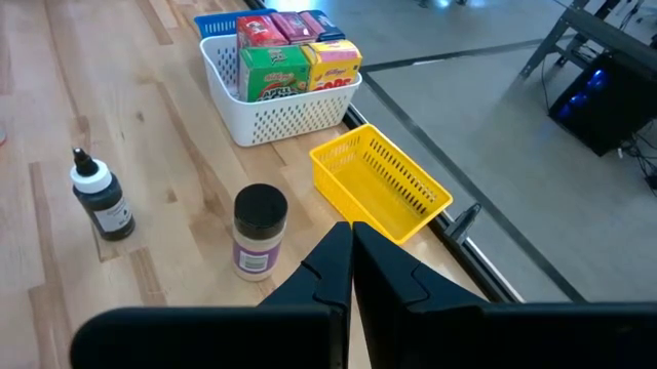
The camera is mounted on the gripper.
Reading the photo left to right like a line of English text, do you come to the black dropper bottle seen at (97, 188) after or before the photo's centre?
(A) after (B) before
B
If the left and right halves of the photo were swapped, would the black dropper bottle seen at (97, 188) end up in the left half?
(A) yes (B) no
B
